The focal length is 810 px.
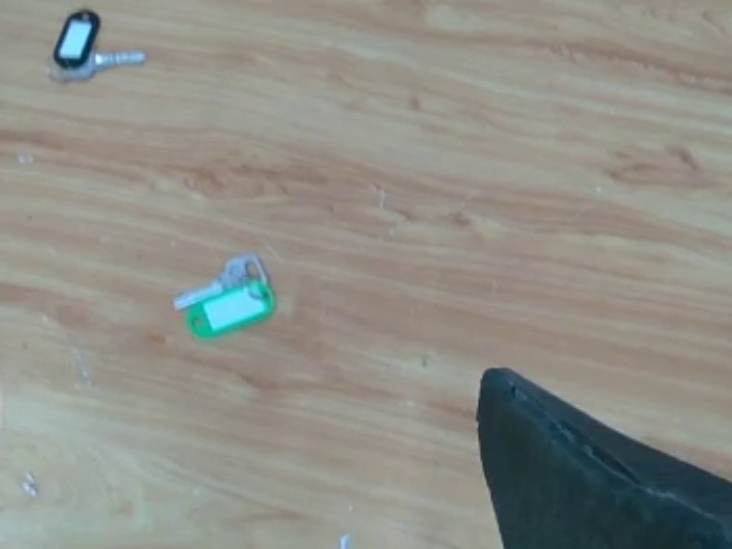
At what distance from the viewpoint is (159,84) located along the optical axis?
495 millimetres

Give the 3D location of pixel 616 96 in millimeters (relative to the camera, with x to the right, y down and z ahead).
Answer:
(152, -109, 518)

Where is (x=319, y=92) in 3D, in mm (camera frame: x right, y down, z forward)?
(-30, -112, 501)

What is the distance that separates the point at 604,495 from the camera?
0.098 meters

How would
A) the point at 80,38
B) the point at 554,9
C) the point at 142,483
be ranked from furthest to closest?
the point at 554,9, the point at 80,38, the point at 142,483

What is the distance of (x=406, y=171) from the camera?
1.586 ft

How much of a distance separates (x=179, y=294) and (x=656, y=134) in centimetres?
29.9

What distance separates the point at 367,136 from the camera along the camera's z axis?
1.611 feet

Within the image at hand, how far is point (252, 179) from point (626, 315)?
22.2 cm

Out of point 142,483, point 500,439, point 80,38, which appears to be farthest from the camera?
point 80,38

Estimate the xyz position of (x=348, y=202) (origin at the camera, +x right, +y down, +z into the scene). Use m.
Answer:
(-0.011, -0.041, 0.471)

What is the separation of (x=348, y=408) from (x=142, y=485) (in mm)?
112

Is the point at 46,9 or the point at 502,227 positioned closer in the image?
the point at 502,227

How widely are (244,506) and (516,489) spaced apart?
289mm

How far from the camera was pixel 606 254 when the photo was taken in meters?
0.472

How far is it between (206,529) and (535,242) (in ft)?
0.782

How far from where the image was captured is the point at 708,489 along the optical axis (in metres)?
0.095

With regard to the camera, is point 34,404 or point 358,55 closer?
point 34,404

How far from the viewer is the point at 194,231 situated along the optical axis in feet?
1.494

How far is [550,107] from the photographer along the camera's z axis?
1.676 feet

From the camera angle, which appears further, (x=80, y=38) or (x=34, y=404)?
(x=80, y=38)

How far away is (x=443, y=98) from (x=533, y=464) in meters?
0.408

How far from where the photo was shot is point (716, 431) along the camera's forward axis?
0.435 meters
